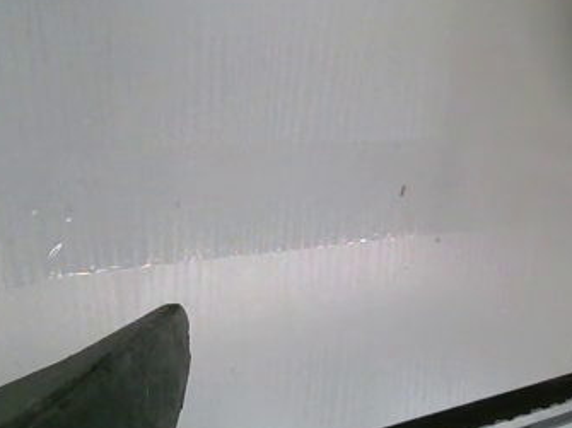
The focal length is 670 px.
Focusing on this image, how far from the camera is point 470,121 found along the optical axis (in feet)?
1.025

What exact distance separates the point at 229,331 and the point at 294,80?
112 mm

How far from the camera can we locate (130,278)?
273 mm

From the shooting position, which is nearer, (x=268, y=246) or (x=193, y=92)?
(x=193, y=92)

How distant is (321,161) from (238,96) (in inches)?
1.84

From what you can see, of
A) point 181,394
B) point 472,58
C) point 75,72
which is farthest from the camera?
point 472,58

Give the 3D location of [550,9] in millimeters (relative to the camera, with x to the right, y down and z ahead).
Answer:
(128, -100, 310)

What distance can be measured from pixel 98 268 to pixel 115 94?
2.62 inches

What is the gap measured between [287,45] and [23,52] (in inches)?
3.66

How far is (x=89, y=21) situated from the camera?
23.8cm

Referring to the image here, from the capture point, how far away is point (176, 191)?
26.9 centimetres

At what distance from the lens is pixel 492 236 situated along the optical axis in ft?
1.122

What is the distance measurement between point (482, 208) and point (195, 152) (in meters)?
0.152

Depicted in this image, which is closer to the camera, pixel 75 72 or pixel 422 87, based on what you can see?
pixel 75 72

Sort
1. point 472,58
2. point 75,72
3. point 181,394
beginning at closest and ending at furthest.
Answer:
point 181,394, point 75,72, point 472,58

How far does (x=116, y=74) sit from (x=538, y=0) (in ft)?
0.641

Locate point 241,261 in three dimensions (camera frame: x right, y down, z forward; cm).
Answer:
(-1.8, 2.0, 28.9)

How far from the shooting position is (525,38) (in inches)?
12.19

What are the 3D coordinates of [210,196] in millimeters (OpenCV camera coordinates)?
(-29, -7, 275)

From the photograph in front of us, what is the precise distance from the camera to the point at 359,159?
0.970 ft

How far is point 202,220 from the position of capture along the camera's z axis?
10.90 inches

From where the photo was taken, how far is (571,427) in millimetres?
427

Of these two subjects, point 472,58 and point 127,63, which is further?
point 472,58
